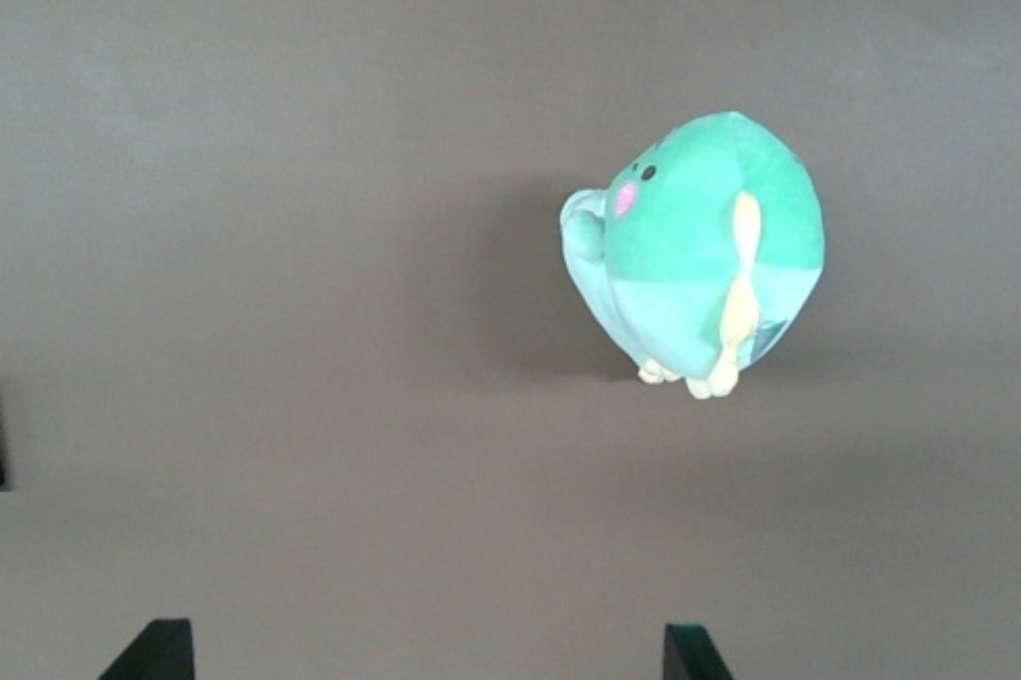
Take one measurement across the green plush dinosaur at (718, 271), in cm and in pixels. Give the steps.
Real size ≈ 10.8 cm
Endpoints: (643, 155), (767, 347)
Apparent size = √((767 − 643)² + (347 − 155)²) = 229 px
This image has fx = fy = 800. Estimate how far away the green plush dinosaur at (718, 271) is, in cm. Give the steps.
Distance from the camera = focal length × real size / apparent size = 800 × 10.8 / 229 = 37.7 cm
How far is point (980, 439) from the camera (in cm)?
55.3
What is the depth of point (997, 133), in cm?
51.4
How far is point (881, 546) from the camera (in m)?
0.57
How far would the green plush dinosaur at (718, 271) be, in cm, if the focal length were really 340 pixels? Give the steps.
Distance from the camera = focal length × real size / apparent size = 340 × 10.8 / 229 = 16.0 cm
